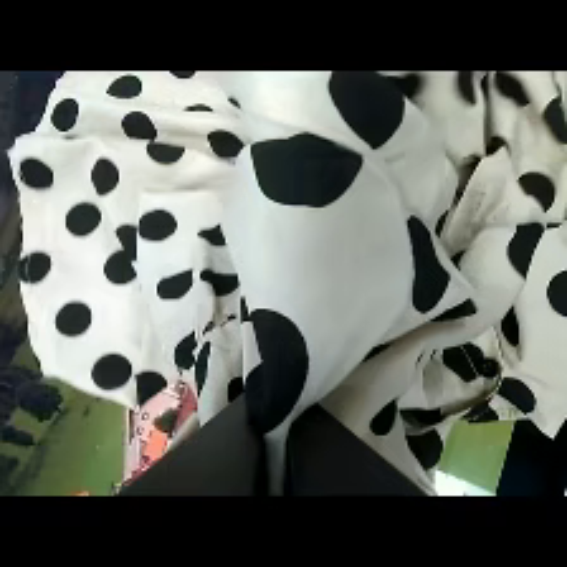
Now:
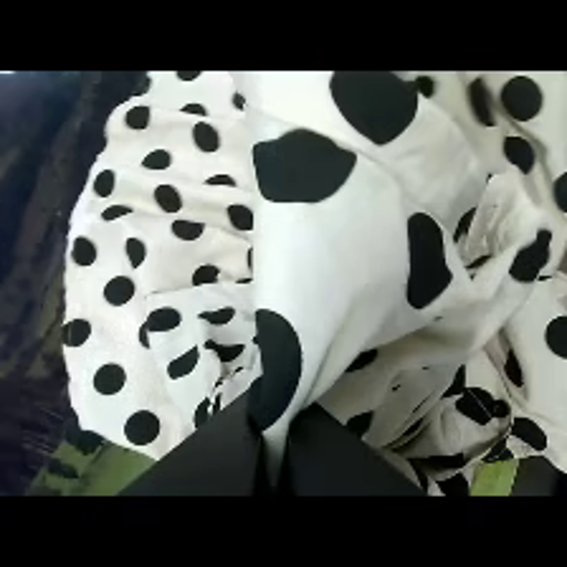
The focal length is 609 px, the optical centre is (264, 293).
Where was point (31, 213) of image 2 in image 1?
out of view
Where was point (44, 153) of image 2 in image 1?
out of view
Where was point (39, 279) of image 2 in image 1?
out of view
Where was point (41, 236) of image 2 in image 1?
out of view
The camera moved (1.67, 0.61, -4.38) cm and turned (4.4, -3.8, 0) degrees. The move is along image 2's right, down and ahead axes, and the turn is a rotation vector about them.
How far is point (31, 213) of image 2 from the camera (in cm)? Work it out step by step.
In image 1: out of view, so can't triangulate
Depth by eye ≈ 54.7 cm
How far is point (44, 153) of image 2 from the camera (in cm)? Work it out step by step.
In image 1: out of view, so can't triangulate
Depth by eye ≈ 56.1 cm
